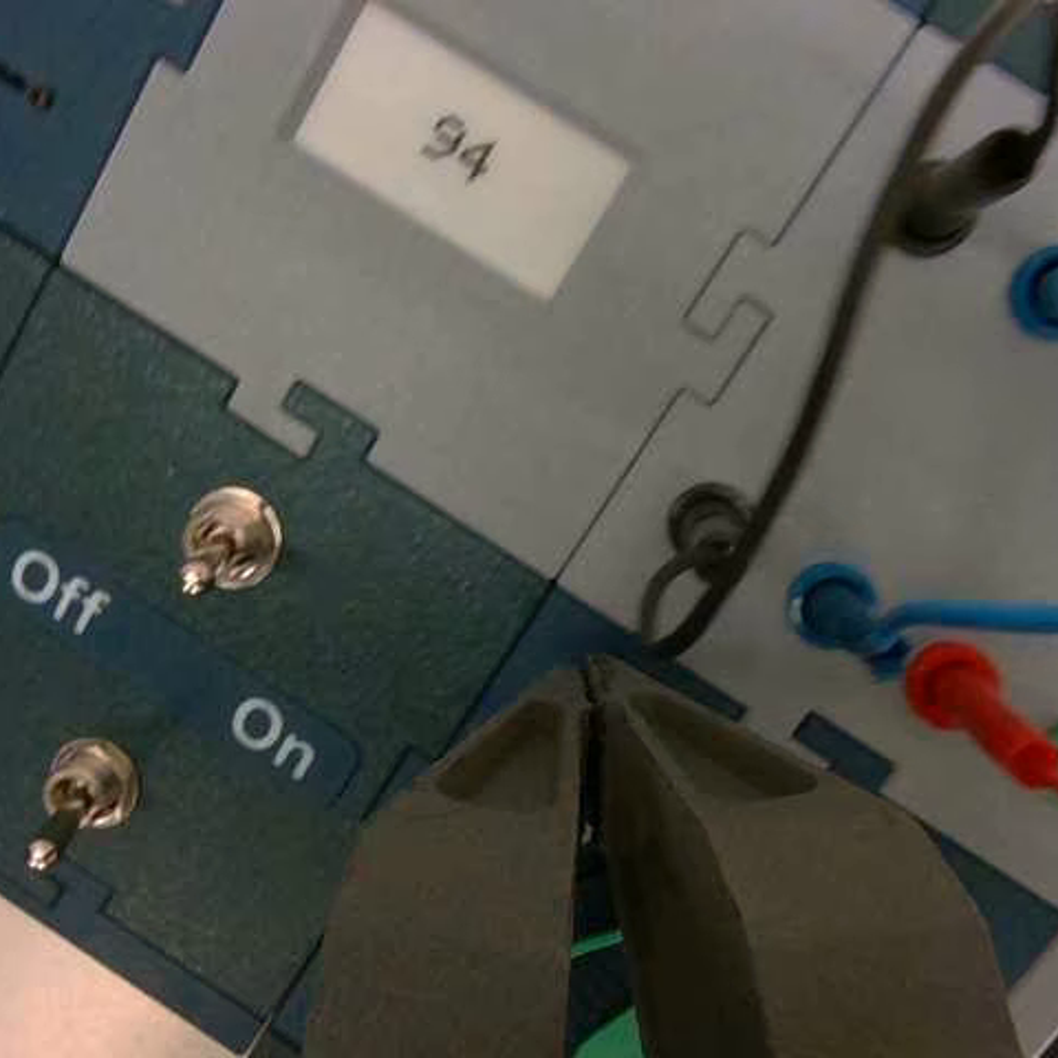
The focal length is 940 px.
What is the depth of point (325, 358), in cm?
15.1
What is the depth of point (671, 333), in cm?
14.4
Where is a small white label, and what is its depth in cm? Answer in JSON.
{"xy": [422, 126], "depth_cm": 14.5}
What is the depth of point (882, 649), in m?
0.116
